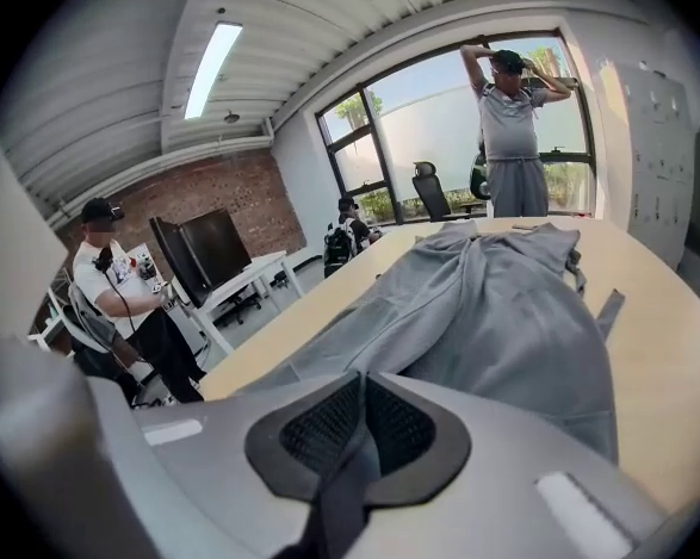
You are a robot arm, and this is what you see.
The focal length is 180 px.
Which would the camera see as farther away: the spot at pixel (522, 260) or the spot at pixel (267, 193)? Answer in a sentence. Measured from the camera, the farther of the spot at pixel (522, 260) and the spot at pixel (267, 193) is the spot at pixel (267, 193).
